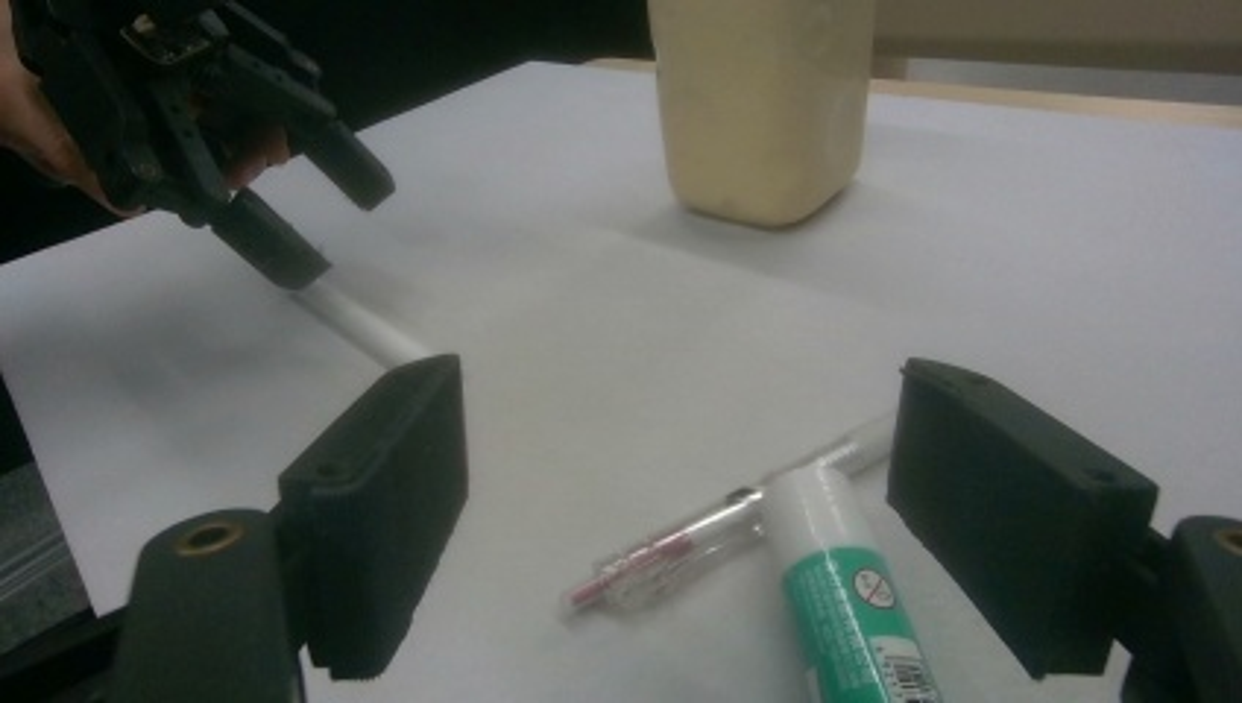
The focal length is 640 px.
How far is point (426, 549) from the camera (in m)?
0.082
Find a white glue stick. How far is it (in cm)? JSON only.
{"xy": [856, 634], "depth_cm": 13.0}
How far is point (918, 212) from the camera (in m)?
0.313
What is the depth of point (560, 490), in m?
0.206
